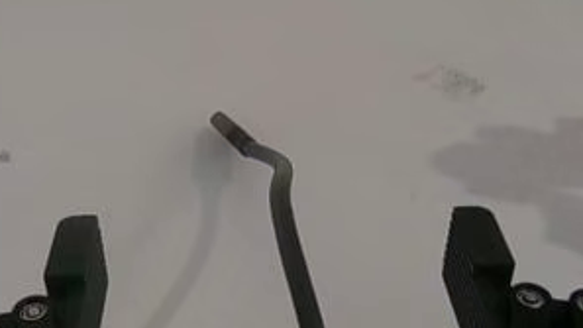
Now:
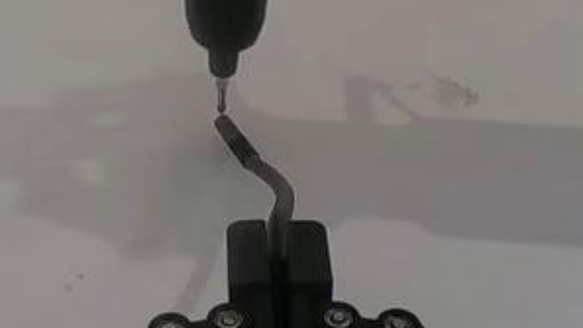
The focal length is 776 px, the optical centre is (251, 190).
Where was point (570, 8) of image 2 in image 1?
[577, 1]
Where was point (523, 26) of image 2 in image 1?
[530, 18]
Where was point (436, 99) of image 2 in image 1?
[443, 88]
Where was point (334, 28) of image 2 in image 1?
[346, 21]
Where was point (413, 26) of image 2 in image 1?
[422, 19]
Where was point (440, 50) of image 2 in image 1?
[448, 41]
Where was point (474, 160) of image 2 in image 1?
[477, 146]
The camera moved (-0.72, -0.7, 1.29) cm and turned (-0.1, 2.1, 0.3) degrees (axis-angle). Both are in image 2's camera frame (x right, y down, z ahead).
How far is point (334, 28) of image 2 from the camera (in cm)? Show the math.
In image 1: (346, 21)
Lens distortion: small
Corrected for the turn = (346, 21) rotated by (0.1, -2.1, -0.3) degrees = (316, 20)
Disparity in x = 316 − 334 = -18 px
Pixels from centre = 316 − 251 = 65 px
Depth = (focal length × move right − pixels from centre × move ahead) / disparity = (776 × (-0.72) − 65 × 1.29) / (-18) = (-558.72 − 83.85) / (-18) = -642.57 / (-18) = 35.7 cm
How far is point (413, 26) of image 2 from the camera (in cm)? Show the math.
In image 1: (422, 19)
Lens distortion: small
Corrected for the turn = (422, 19) rotated by (0.1, -2.1, -0.3) degrees = (392, 18)
Disparity in x = 392 − 413 = -21 px
Pixels from centre = 392 − 251 = 141 px
Depth = (focal length × move right − pixels from centre × move ahead) / disparity = (776 × (-0.72) − 141 × 1.29) / (-21) = (-558.72 − 181.89) / (-21) = -740.61 / (-21) = 35.3 cm
